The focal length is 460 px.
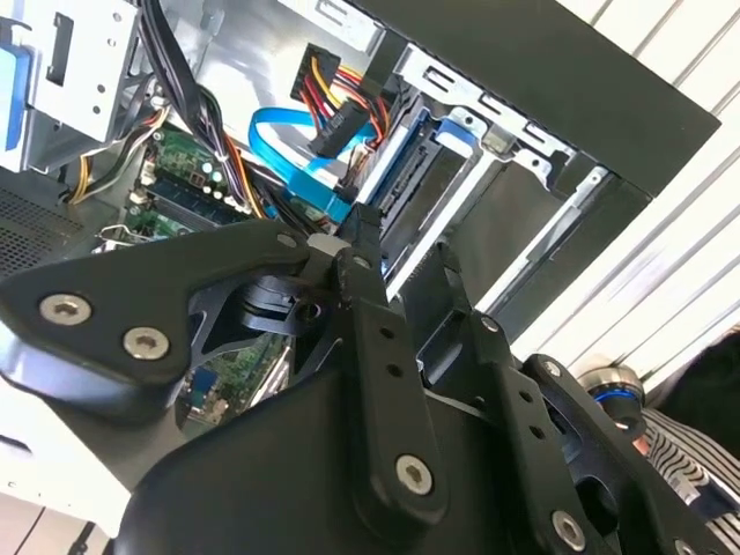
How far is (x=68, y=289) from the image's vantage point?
7.1 cm

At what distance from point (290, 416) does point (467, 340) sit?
0.060 metres

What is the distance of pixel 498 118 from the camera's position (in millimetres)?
184

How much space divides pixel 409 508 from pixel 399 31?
0.159m

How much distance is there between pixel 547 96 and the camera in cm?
17.3

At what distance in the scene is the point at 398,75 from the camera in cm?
18.9

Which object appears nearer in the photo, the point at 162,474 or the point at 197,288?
the point at 162,474

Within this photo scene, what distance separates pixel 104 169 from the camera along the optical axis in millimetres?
372

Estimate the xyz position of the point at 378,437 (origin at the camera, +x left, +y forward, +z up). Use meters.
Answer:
(-0.002, 0.068, -0.024)

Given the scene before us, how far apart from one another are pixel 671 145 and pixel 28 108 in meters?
0.273

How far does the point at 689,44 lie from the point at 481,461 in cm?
36.7

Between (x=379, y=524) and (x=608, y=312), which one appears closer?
(x=379, y=524)

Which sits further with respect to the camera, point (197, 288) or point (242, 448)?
point (197, 288)

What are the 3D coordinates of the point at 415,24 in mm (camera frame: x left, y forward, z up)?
(-17, 163, 90)

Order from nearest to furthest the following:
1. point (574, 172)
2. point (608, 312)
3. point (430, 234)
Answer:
point (574, 172), point (430, 234), point (608, 312)

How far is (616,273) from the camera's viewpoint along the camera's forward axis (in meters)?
0.408

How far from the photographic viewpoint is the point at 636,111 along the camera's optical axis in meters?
0.174

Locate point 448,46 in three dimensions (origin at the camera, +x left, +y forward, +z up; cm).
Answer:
(-2.9, 16.7, 8.3)

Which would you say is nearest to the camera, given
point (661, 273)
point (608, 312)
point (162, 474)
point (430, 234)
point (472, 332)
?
point (162, 474)

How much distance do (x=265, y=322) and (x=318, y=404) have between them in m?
0.036

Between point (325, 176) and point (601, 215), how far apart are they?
22.0cm

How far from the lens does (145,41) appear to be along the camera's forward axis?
0.217 metres

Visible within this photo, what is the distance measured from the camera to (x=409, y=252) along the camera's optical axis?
236 millimetres
